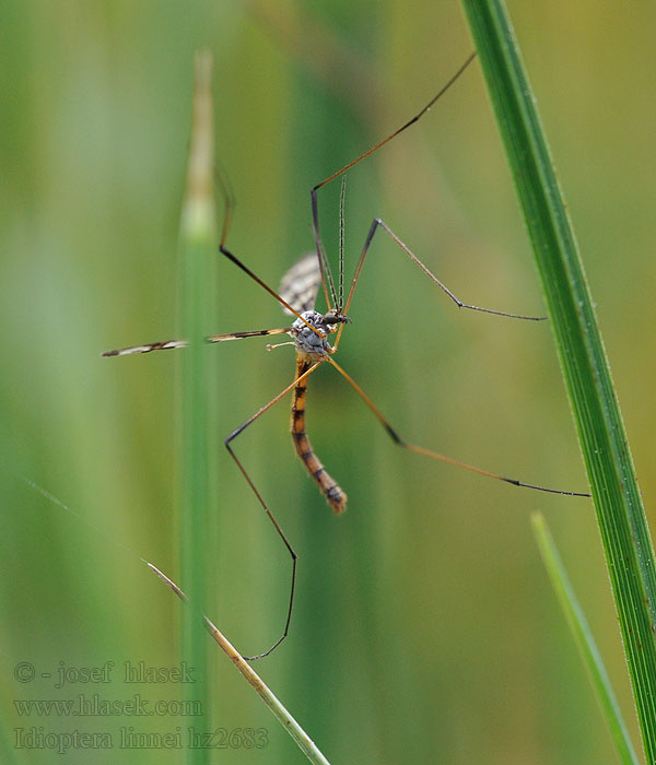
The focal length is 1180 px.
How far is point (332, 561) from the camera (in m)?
0.042
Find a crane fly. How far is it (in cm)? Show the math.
Position in the image: (321, 351)
Opposite edges: (269, 652), (475, 54)
Apparent size = √((475 - 269)² + (652 - 54)²) = 632 px
Physical size ≈ 2.4 cm
Depth = focal length · physical size / apparent size = 1180 · 2.4 / 632 = 4.5 cm
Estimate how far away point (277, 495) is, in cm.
4.4
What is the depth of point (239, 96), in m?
0.056
